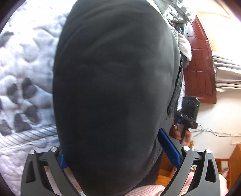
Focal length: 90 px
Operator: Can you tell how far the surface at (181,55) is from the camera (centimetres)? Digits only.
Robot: 76.9
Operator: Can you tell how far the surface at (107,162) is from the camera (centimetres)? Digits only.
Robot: 6.4
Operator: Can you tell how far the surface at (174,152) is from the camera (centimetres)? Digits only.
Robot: 6.5
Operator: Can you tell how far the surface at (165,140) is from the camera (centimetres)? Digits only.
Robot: 8.7
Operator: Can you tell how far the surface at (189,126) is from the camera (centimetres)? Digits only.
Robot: 25.9
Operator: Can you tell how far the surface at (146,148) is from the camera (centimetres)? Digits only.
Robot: 7.8
